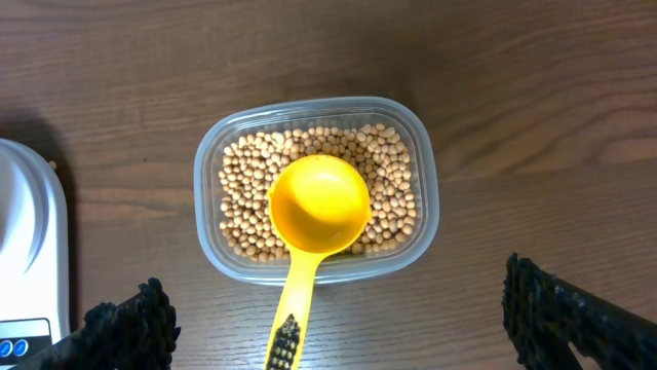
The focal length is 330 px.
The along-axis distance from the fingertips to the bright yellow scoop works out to 125 mm.
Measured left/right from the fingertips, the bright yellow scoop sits 4 mm to the left.
